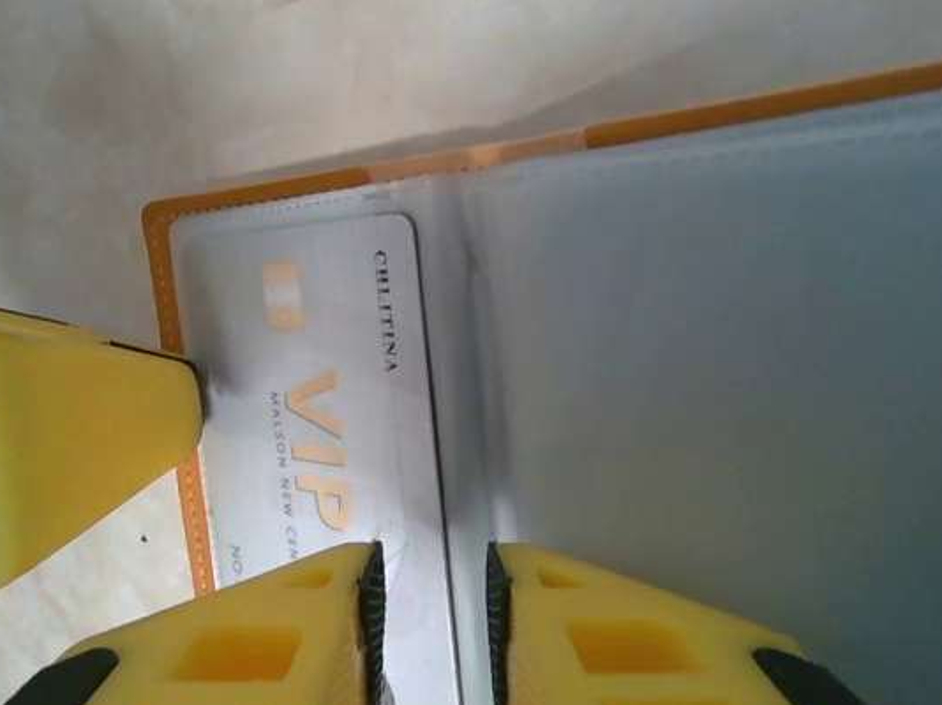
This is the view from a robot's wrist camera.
Distance from the end of the fingers to the white VIP credit card, please. Roughly is fine.
=> The gap is 5 cm.
